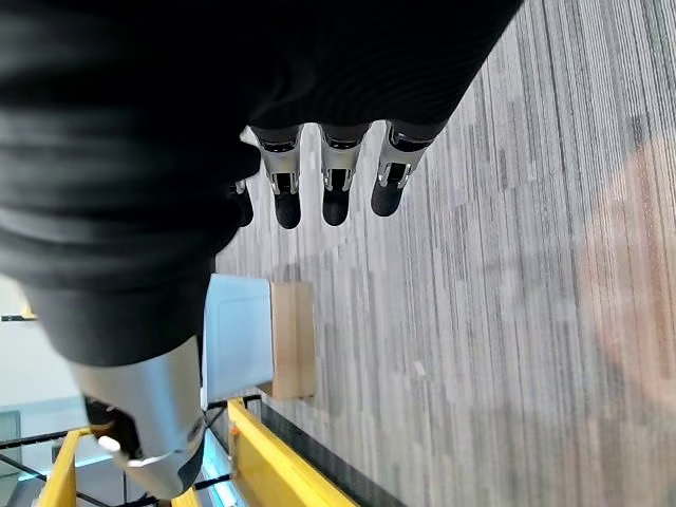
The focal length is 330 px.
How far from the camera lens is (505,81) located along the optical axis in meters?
0.610

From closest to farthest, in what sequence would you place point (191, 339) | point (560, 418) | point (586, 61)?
1. point (191, 339)
2. point (586, 61)
3. point (560, 418)

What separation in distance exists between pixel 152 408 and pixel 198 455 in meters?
0.056

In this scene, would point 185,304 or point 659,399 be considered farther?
point 659,399

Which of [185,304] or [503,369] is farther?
[503,369]

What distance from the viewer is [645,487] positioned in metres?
0.467

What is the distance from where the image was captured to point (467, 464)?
2.315 feet

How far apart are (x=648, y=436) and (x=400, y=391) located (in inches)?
18.73

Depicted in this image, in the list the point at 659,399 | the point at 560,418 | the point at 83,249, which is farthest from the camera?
the point at 560,418

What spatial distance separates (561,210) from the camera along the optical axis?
549mm

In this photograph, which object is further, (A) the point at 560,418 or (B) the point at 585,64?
(A) the point at 560,418

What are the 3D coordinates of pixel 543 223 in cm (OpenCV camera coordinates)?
(37.8, -8.1, 57.2)

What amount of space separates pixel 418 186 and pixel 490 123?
19.4cm

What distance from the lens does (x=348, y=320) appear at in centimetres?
103.5

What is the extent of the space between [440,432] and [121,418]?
0.809 metres

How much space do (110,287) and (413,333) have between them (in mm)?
812

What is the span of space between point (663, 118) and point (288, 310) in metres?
1.003

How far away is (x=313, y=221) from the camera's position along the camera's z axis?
1.184 m

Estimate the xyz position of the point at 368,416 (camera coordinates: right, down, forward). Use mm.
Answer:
(133, 421, 965)

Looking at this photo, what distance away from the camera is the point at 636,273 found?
0.476 metres

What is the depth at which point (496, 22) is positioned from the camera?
0.071 m

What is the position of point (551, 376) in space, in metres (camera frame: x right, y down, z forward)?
(0.392, 0.180, 0.571)

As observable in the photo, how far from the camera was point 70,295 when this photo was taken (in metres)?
0.064
